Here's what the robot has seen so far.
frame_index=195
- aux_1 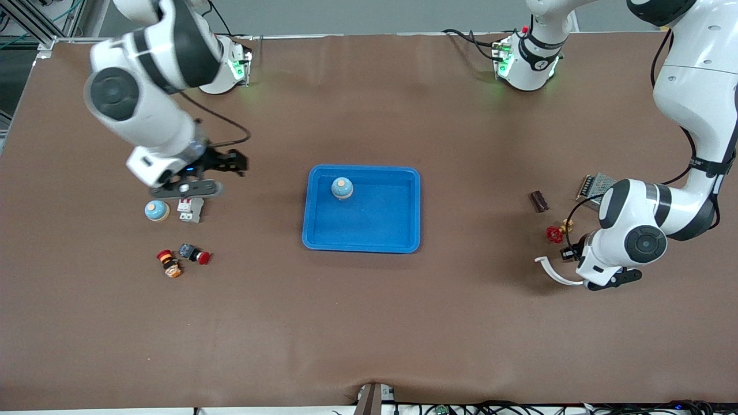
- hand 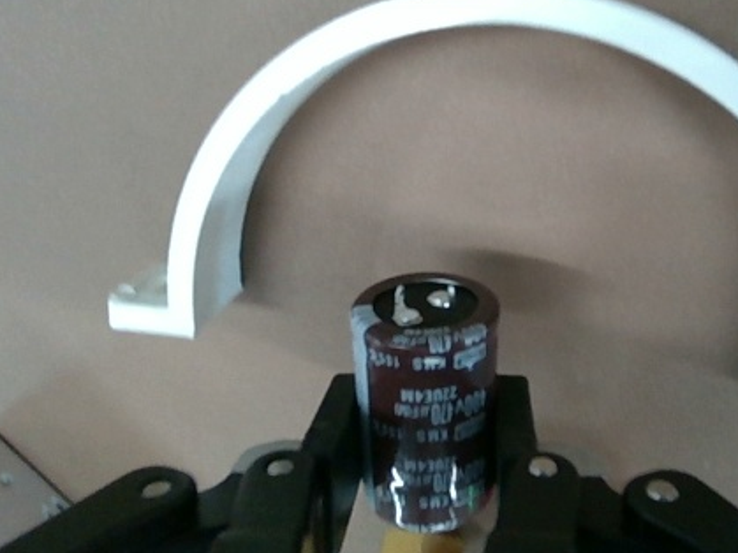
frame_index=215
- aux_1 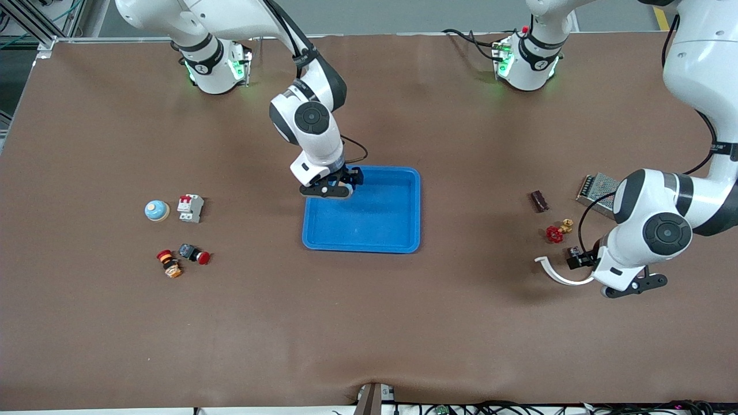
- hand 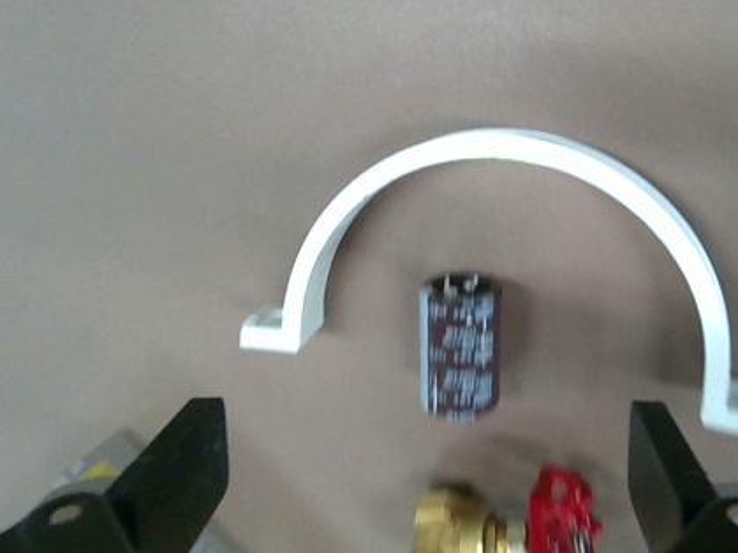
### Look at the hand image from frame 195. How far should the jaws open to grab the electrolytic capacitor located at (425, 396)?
3 centimetres

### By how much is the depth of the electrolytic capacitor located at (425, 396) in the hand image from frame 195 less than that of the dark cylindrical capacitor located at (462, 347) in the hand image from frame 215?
11 centimetres

